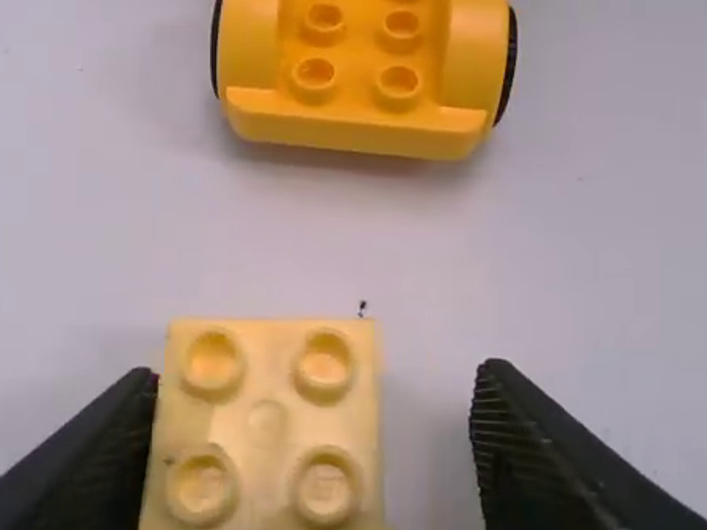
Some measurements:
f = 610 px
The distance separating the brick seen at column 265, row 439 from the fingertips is 1.3 centimeters.
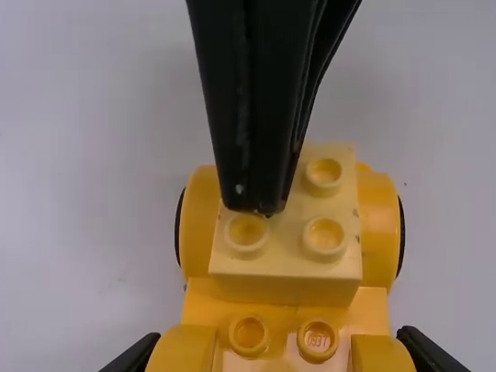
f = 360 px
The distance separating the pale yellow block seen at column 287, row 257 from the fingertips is 3.2 centimeters.
